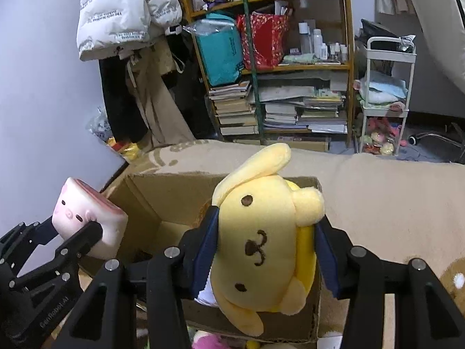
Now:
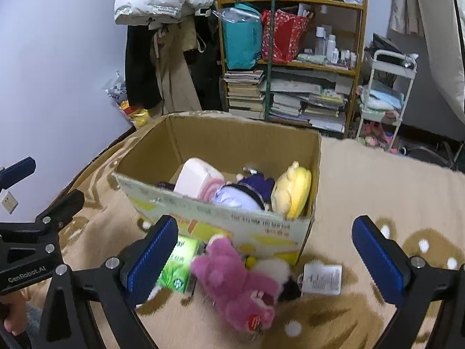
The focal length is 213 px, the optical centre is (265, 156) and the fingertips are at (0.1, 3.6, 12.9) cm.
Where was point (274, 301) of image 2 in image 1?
out of view
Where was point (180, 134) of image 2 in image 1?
[146, 191]
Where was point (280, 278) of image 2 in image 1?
out of view
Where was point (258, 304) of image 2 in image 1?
out of view
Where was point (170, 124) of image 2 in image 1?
[132, 183]
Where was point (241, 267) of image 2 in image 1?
out of view
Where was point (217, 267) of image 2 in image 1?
out of view
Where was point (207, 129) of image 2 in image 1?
[172, 186]
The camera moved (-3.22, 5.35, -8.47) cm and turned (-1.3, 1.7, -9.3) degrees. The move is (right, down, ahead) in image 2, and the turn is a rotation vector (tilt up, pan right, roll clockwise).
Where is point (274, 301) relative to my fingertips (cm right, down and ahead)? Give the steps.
In image 1: out of view, so can't triangulate
Estimated depth: about 18.7 cm
Right of the camera: about 1.0 cm
Down from the camera: about 15.3 cm
Offset = (right, down, depth) - fingertips = (1.0, 15.3, 18.7) - (0.1, 3.6, 12.9) = (0.9, 11.7, 5.8) cm
Between the fingers? no
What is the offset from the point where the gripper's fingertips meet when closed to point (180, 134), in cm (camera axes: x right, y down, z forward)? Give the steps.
In image 1: (146, 191)
Lens distortion: too large to triangulate
Estimated depth: about 33.8 cm
Right of the camera: about -14.3 cm
Down from the camera: about -3.7 cm
Offset = (right, down, depth) - fingertips = (-14.3, -3.7, 33.8) - (0.1, 3.6, 12.9) = (-14.4, -7.3, 20.9) cm
Between the fingers? no
